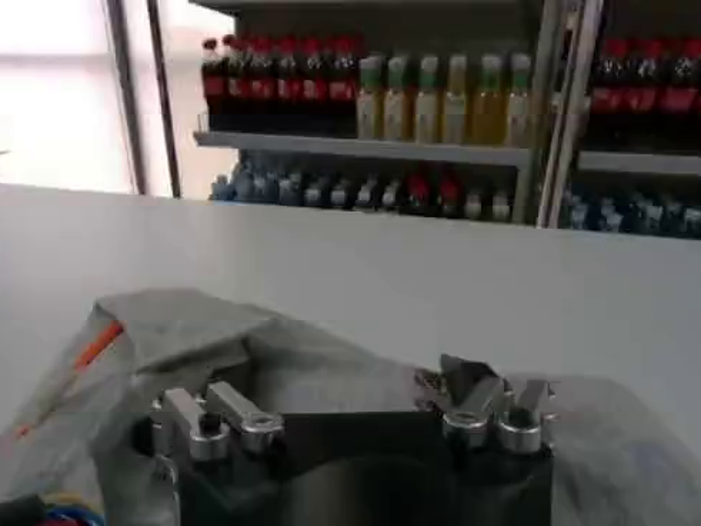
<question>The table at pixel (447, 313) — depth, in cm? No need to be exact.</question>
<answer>Looks like 30 cm.</answer>
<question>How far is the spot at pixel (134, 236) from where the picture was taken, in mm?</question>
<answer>417 mm from the camera.</answer>
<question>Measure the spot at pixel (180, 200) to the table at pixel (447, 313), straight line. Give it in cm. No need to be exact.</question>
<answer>Roughly 34 cm in a straight line.</answer>
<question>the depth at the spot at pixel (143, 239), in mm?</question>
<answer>411 mm or so.</answer>
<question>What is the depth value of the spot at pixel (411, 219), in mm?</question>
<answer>The camera is 469 mm from the spot at pixel (411, 219).</answer>
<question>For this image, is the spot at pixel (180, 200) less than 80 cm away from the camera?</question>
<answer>Yep.</answer>
